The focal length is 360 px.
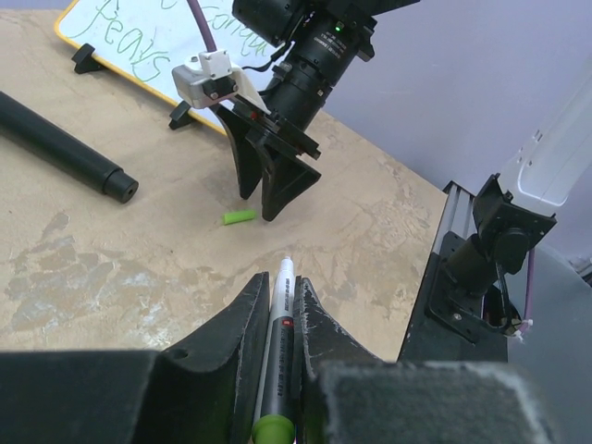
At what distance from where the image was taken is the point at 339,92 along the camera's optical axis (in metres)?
0.739

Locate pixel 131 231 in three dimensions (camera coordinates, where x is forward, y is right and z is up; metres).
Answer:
(0.341, -0.162, -0.006)

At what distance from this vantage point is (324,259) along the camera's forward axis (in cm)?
42.6

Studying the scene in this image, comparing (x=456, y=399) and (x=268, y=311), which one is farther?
(x=268, y=311)

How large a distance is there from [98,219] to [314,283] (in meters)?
0.223

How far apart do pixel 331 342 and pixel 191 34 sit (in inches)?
21.16

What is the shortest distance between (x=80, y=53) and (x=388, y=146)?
0.553 metres

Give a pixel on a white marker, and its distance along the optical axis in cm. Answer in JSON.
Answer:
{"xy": [276, 356], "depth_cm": 10.2}

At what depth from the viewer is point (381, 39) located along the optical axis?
2.166 feet

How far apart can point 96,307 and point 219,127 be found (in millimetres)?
285

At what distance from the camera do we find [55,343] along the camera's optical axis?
25.1 cm

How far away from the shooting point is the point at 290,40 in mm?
339

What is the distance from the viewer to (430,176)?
74.4 centimetres

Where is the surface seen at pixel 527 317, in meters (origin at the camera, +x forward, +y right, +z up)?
(0.485, 0.307, -0.126)

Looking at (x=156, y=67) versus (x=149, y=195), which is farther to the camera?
(x=156, y=67)

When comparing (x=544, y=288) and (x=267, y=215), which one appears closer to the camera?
(x=267, y=215)

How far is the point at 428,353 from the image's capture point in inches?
15.17

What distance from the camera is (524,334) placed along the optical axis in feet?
1.549
